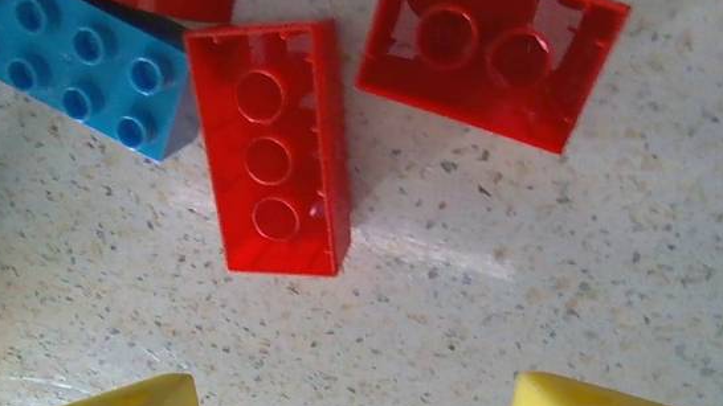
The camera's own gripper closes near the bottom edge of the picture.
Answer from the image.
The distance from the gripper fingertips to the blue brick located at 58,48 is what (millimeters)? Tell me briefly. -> 112 mm, roughly.
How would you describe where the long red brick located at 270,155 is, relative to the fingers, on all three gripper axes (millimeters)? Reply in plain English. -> 21 mm left, 26 mm up and 54 mm forward to reach the long red brick located at 270,155.
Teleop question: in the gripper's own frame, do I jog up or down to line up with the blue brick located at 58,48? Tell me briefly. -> Shift up.
